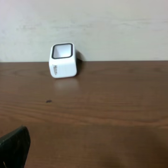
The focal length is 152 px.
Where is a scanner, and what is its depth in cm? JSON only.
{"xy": [63, 61], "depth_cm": 48.9}
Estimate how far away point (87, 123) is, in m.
0.33
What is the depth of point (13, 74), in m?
0.57
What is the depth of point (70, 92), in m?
0.44
